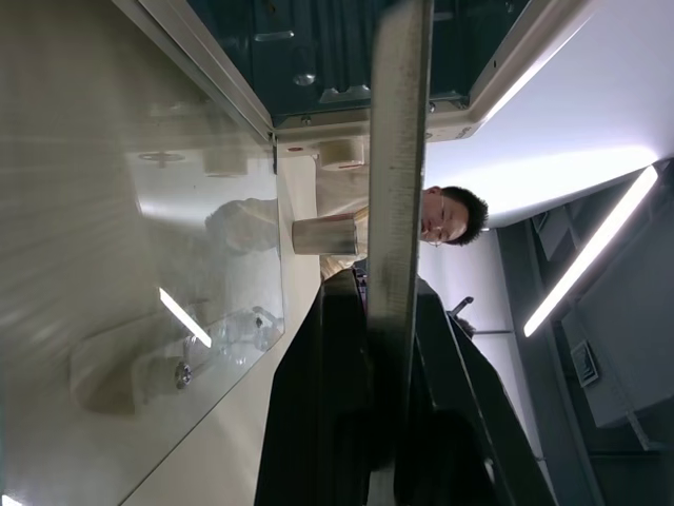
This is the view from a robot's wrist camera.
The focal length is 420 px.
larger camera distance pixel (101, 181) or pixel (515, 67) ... pixel (515, 67)
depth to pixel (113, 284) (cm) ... 17
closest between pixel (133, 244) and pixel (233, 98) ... pixel (133, 244)
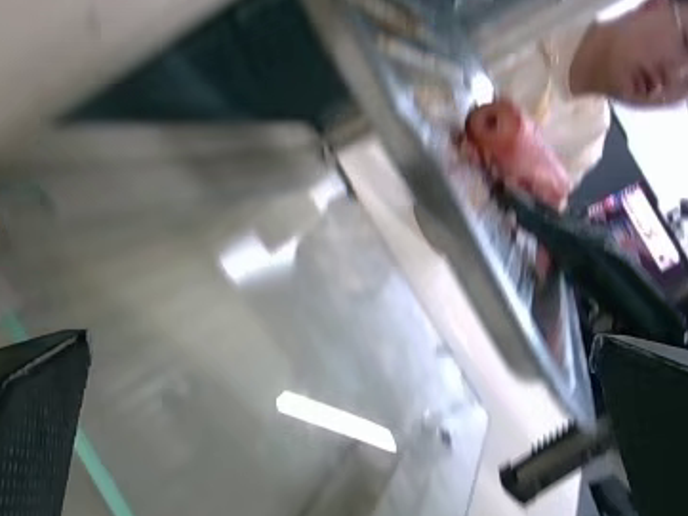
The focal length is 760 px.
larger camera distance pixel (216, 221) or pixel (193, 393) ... pixel (216, 221)
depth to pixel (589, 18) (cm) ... 37
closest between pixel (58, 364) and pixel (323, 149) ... pixel (58, 364)
